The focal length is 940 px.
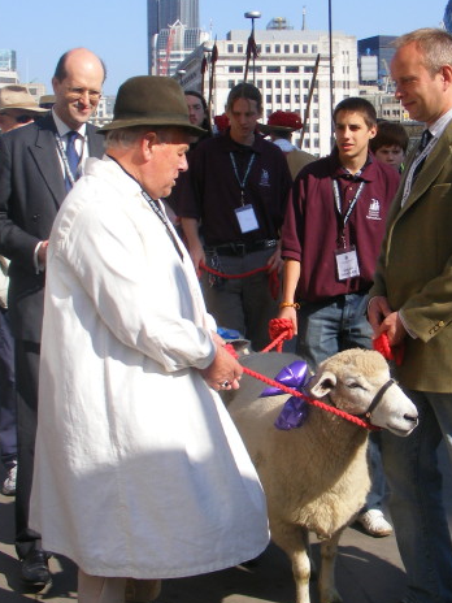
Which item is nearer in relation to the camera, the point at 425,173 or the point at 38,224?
the point at 425,173

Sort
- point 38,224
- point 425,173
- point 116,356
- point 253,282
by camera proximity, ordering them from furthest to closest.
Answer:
point 253,282 > point 38,224 > point 425,173 > point 116,356

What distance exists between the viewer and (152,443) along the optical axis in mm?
3055

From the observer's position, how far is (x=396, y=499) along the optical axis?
4.01 metres

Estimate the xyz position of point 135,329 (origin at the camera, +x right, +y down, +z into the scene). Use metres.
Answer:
(-0.28, 0.09, 2.99)

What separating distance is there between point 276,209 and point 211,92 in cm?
761

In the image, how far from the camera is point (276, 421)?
419cm

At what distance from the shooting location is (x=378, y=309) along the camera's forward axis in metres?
3.99

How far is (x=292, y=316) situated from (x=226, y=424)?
1.63 meters

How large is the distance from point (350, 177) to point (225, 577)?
2.15 m

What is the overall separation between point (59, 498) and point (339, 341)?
2.27 m

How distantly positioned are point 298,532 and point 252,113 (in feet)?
10.1

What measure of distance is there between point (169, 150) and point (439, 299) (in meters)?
1.14

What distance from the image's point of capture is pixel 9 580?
14.7 ft

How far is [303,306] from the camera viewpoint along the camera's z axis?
516 centimetres

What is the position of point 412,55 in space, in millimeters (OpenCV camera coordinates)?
(710, -938, 3591)

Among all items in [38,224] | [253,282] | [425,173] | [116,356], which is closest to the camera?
[116,356]

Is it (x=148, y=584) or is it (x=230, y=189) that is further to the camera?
(x=230, y=189)

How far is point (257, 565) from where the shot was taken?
4731mm

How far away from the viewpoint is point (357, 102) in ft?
16.4

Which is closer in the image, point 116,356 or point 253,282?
point 116,356

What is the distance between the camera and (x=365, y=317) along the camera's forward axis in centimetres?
502

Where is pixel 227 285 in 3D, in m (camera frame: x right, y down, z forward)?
(0.01, -0.10, 6.05)
